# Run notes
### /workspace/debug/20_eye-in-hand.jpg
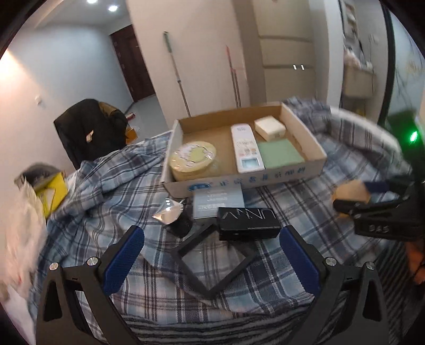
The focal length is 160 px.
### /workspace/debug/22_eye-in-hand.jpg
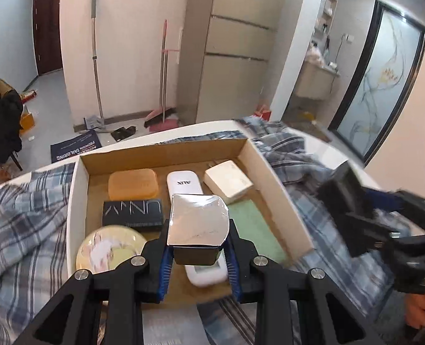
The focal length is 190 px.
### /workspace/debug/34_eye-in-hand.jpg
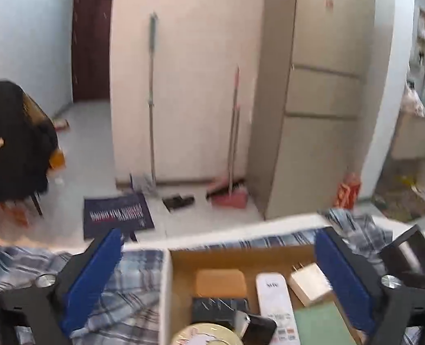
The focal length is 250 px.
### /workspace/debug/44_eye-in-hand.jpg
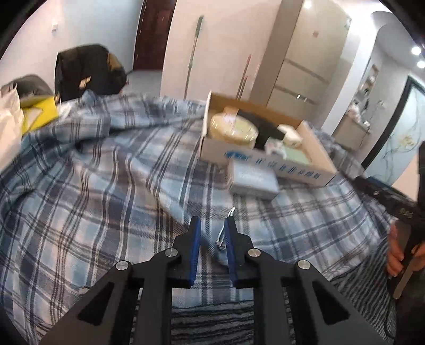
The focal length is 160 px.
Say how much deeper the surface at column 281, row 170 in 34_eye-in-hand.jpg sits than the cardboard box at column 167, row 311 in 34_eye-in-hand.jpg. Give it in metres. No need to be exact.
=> 1.12 m
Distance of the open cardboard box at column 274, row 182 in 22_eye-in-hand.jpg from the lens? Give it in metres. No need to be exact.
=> 0.24 m
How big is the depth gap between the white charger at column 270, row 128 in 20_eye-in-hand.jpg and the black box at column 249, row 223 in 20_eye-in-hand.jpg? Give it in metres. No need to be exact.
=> 0.12 m
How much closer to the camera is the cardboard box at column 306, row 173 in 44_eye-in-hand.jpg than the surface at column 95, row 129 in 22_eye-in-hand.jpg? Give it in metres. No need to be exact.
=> 1.15 m
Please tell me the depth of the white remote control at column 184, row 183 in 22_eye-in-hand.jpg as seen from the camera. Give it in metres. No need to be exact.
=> 0.23 m
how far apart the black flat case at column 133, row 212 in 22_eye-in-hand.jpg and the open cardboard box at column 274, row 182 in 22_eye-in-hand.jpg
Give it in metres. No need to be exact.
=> 0.17 m
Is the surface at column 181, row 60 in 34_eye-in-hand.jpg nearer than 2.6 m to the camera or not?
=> Yes
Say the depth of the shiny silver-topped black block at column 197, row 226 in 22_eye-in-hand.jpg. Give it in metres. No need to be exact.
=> 0.10 m
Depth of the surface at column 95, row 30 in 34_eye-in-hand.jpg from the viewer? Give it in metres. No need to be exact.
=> 3.20 m
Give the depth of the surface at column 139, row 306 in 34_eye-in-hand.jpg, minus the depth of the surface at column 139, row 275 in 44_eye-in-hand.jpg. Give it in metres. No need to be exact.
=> 0.21 m
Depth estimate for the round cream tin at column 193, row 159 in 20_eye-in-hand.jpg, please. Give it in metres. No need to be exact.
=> 0.22 m
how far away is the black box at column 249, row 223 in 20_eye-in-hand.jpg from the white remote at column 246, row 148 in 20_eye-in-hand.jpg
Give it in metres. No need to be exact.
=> 0.14 m
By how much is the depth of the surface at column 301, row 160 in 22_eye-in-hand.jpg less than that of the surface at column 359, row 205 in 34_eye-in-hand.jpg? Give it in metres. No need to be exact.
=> 1.44 m
